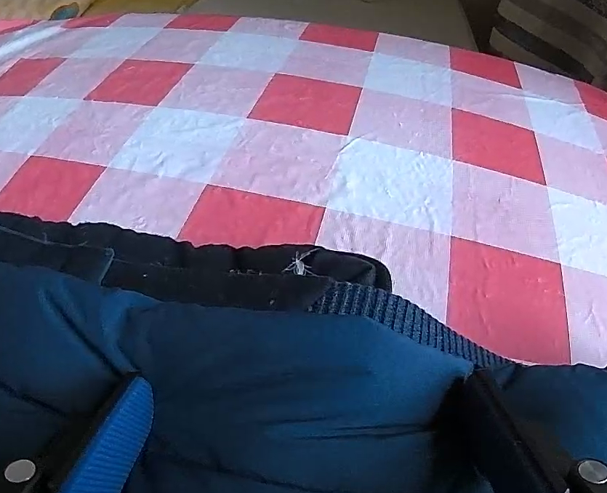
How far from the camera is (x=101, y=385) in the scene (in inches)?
4.32

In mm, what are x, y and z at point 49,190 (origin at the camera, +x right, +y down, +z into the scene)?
(-137, -32, 214)

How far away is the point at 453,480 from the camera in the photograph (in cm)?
9.8

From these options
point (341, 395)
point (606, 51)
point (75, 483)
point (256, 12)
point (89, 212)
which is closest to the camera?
point (75, 483)

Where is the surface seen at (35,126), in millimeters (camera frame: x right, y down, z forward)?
(-176, -80, 250)

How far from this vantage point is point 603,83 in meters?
0.48

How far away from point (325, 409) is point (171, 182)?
15.2cm

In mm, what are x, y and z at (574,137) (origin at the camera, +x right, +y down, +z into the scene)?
(190, -79, 267)

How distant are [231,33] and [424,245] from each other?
9.59 inches

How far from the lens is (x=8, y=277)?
5.12 inches

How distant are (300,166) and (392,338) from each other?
0.430 ft

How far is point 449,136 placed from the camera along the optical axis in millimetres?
253

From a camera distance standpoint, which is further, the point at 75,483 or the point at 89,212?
the point at 89,212

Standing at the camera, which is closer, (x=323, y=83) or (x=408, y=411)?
(x=408, y=411)

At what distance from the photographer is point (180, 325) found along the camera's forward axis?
0.12m

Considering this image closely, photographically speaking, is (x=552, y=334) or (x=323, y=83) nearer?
(x=552, y=334)

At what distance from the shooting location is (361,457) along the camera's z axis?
0.336ft

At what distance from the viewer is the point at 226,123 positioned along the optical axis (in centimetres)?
25.1

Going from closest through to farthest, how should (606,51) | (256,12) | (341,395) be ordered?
(341,395)
(606,51)
(256,12)

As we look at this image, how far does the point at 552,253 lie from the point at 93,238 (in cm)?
21.2

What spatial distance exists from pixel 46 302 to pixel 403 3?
2.828 feet

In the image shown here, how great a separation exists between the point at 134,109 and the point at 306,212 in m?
0.14

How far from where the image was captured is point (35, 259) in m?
0.15
